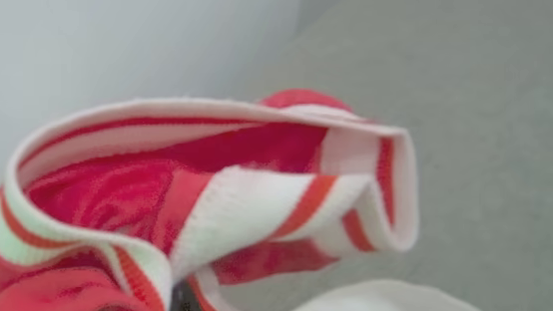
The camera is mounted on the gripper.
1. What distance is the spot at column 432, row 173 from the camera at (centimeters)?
It's 33.1 cm away.
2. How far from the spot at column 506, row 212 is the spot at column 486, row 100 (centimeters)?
It comes to 10.6 cm.
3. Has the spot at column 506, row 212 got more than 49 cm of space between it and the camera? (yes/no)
No
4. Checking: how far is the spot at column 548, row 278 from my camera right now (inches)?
11.1 in.
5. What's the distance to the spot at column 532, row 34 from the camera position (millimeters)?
The camera is 465 mm from the spot at column 532, row 34.
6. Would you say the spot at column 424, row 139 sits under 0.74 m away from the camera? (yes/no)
Yes
